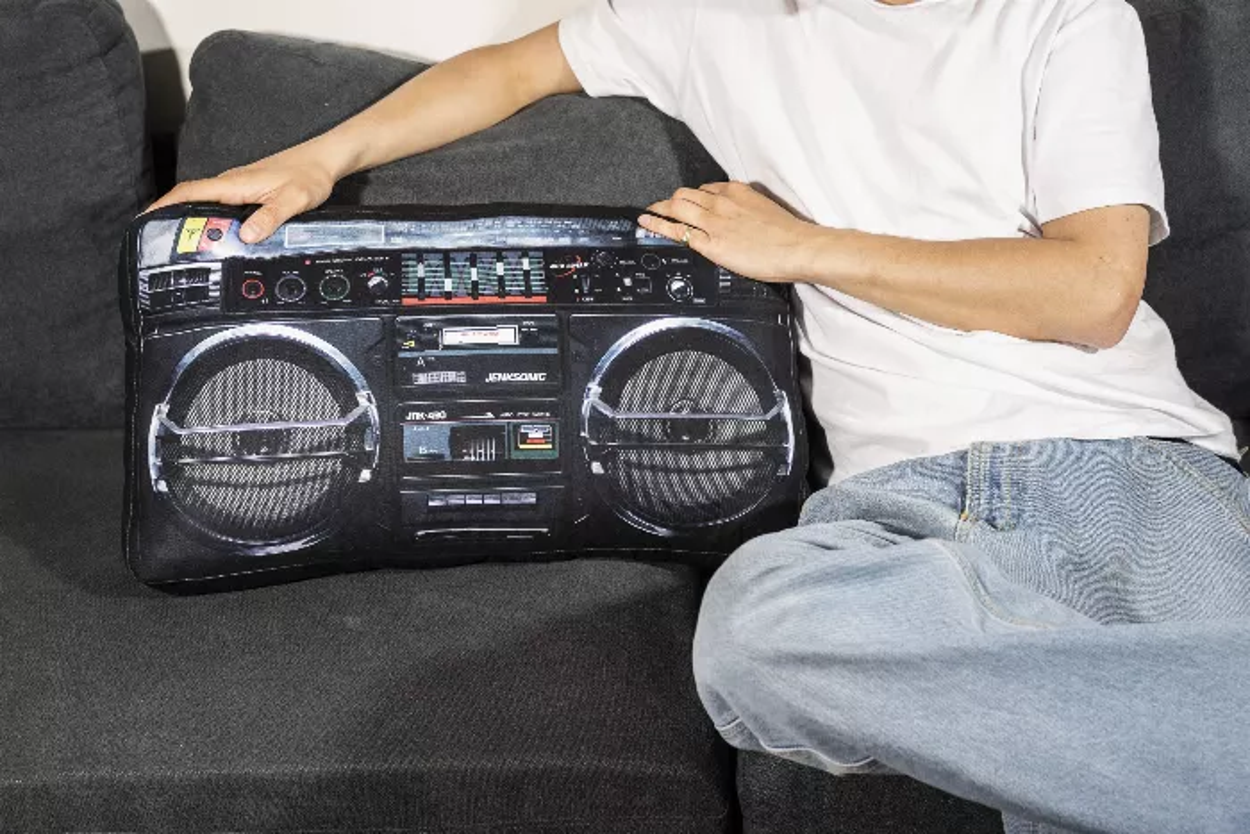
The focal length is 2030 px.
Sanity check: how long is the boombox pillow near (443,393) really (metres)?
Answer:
0.571m
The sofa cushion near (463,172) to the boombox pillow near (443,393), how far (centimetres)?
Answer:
26.6cm
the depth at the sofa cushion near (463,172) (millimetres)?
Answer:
1890mm
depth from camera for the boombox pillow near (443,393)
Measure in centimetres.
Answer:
172.4cm
